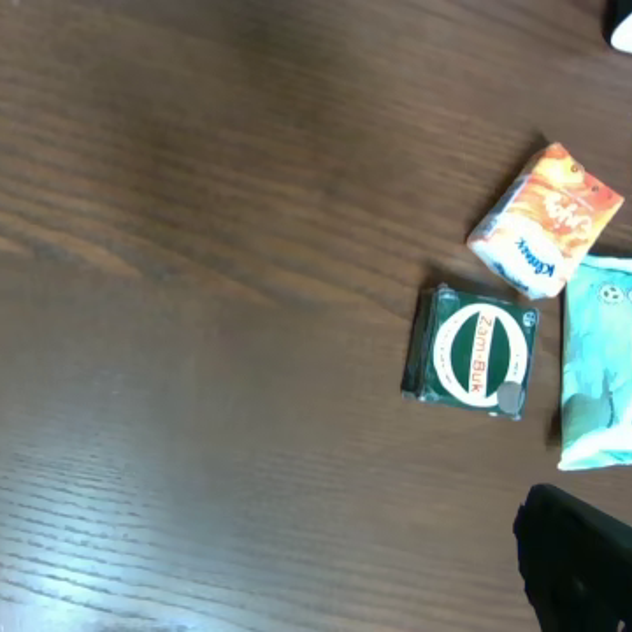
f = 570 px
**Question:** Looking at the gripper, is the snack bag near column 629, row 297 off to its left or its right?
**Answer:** right

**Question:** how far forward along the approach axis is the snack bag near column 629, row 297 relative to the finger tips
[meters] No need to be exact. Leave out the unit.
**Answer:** 0.22

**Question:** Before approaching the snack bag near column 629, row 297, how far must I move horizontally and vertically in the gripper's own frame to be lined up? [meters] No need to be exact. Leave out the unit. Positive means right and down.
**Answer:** (0.22, 0.06)

